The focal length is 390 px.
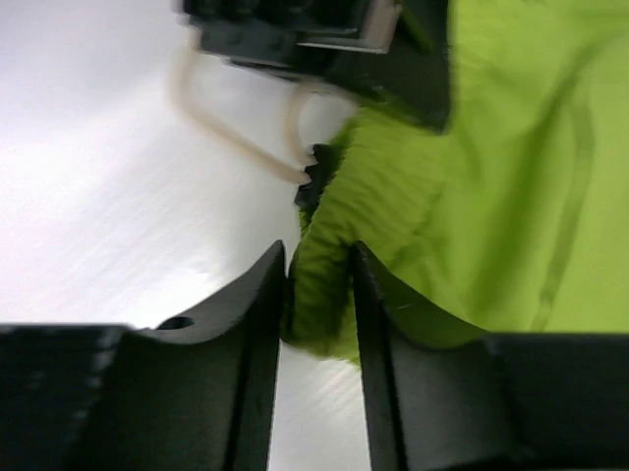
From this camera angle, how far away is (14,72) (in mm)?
198

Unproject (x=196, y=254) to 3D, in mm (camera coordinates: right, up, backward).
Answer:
(-64, -8, -199)

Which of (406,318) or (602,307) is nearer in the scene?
(406,318)

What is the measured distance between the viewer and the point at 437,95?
15.3cm

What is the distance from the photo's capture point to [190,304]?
19.6 cm

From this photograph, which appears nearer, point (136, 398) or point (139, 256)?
point (136, 398)

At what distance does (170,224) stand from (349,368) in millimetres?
120

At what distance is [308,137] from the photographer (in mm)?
214

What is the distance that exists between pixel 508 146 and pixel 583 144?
0.043 m

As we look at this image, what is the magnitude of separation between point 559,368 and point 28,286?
0.740 ft

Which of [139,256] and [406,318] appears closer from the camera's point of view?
[406,318]

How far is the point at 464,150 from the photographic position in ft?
0.667

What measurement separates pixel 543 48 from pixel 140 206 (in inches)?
9.41

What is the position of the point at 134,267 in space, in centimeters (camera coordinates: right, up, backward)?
(-9.4, -1.5, -19.5)

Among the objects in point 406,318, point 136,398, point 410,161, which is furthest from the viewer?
point 410,161

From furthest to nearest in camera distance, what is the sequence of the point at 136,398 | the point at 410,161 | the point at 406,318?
the point at 410,161 → the point at 406,318 → the point at 136,398

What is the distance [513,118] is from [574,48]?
0.188 ft

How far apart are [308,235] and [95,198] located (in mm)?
122

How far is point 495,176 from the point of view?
0.204 metres

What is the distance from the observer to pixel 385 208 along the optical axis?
170 millimetres

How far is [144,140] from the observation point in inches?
7.99

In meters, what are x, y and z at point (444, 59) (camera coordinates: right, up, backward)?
(0.051, 0.073, -0.153)

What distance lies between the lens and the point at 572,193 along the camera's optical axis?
0.678 ft
